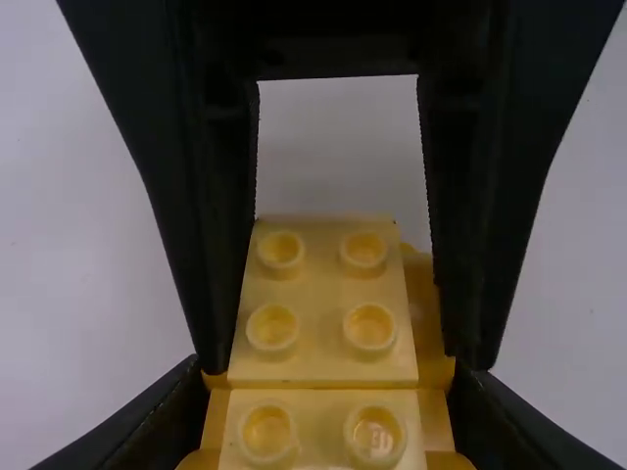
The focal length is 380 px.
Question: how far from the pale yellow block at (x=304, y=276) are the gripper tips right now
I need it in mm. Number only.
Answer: 35

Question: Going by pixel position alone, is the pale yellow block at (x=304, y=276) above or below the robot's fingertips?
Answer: above

